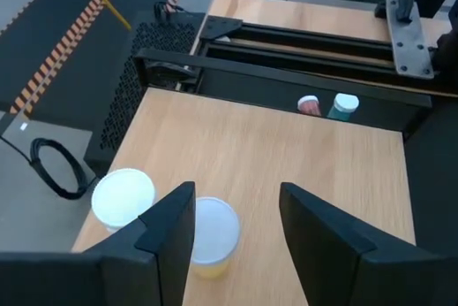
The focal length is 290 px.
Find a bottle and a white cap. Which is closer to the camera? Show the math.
Bottle: pixel (346, 102), depth ~ 33.1 cm
White cap: pixel (123, 198), depth ~ 11.7 cm
Comparison: 11.7 < 33.1
Closer to the camera: white cap
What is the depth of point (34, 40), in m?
1.75
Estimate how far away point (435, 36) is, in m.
0.47
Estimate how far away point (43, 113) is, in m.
1.45
